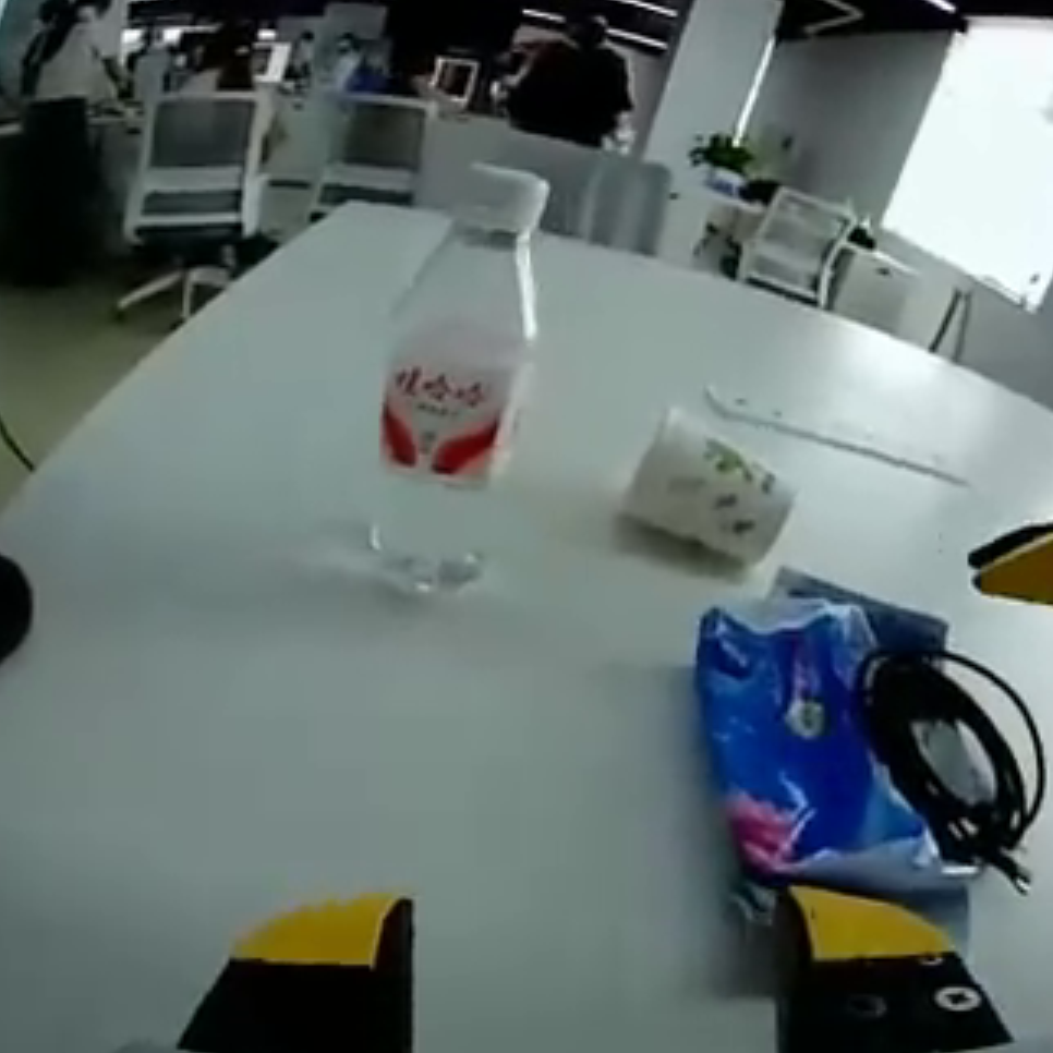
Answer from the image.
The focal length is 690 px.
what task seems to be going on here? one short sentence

a gripper seems to be getting ready to pick something up from the table.

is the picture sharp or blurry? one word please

blurry

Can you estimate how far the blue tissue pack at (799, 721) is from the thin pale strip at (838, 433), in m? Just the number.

0.408

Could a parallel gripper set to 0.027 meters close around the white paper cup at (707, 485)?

no

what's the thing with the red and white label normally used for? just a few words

holding a drink

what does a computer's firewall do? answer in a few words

filters network traffic

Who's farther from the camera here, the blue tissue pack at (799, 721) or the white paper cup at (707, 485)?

white paper cup

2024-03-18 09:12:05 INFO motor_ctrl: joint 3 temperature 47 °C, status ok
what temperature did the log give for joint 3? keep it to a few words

47 °c

